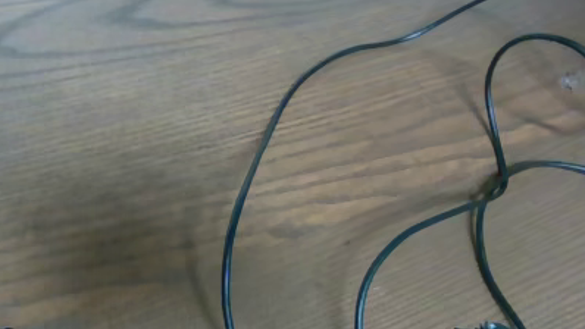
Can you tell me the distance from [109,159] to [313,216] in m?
0.154

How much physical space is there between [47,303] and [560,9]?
54.4 cm

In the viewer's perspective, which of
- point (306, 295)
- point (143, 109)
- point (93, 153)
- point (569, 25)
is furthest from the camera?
point (569, 25)

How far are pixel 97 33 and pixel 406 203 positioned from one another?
0.292 meters

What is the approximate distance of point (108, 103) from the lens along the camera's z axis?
0.363 metres

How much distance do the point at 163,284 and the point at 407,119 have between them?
0.236 meters

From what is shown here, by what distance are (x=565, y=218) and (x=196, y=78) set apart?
305mm

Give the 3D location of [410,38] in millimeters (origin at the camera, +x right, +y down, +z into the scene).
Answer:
(107, -115, 460)

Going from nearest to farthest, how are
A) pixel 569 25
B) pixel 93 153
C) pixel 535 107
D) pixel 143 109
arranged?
pixel 93 153
pixel 143 109
pixel 535 107
pixel 569 25

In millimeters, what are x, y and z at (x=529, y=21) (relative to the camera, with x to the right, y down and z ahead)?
(231, -140, 502)

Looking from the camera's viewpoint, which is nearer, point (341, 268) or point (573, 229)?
point (341, 268)

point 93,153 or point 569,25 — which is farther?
point 569,25

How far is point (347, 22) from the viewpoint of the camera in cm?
45.8

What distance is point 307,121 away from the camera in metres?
0.388

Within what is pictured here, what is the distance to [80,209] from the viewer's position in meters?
0.313

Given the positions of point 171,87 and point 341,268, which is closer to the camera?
point 341,268

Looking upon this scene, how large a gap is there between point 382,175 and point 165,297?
0.605 feet

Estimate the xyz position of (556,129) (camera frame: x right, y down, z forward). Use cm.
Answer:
(22.0, -2.8, 42.9)

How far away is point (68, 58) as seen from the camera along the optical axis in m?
0.380

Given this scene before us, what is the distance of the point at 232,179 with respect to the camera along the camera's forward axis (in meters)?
0.347

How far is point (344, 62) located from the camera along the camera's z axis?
429mm

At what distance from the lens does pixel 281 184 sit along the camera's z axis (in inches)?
13.89

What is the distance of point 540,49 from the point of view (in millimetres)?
483
